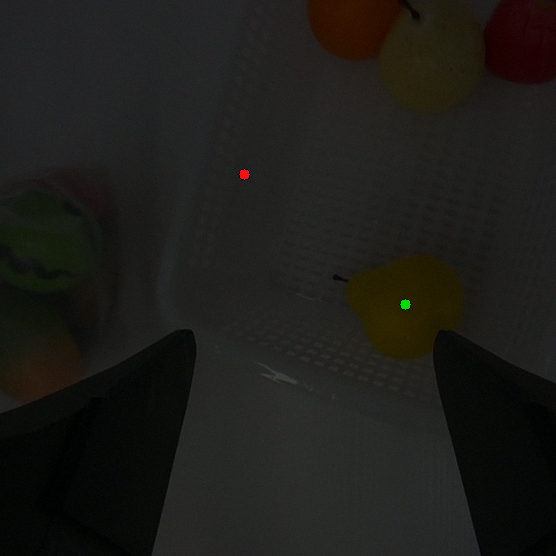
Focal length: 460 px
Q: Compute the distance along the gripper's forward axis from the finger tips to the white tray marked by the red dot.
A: Roughly 22.1 cm ahead of the tips.
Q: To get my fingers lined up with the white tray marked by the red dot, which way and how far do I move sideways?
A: Looks like 5.6 cm left.
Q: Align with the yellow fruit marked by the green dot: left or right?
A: right
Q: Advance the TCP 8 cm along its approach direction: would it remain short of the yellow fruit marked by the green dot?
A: Yes
